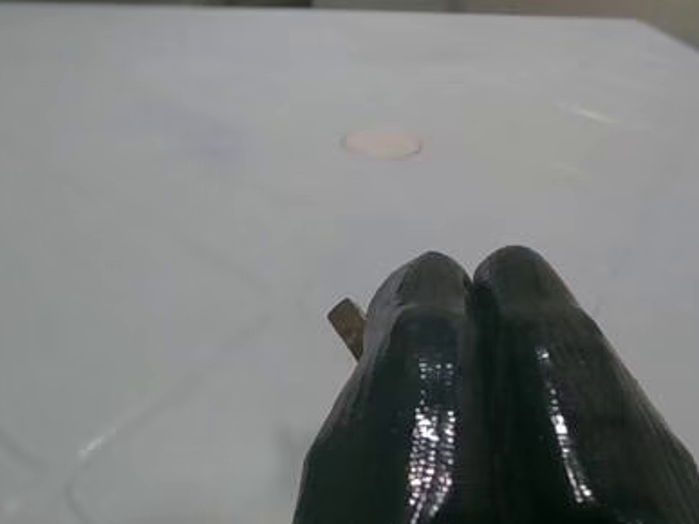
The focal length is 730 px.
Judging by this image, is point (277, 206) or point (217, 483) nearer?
point (217, 483)

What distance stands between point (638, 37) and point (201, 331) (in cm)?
68.4

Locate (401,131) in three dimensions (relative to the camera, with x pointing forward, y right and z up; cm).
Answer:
(46.9, 3.4, 8.4)

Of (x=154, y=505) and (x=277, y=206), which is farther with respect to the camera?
(x=277, y=206)

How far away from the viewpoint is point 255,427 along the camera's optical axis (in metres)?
0.230

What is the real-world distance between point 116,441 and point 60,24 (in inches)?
30.12

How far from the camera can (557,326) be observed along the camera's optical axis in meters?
0.072

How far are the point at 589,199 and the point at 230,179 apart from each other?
0.632ft

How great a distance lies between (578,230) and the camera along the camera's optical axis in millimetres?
352

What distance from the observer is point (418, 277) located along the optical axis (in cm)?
9.4

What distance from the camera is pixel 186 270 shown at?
1.019 feet

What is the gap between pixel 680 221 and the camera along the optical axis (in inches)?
14.35

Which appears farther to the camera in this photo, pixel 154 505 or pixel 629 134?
pixel 629 134

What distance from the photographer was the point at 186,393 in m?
0.243

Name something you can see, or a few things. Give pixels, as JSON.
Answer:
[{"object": "keys", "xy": [344, 324]}]

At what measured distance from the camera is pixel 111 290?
296 mm

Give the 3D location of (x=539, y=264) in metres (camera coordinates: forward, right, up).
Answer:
(0.092, 0.024, 0.000)

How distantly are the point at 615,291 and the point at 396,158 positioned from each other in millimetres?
168
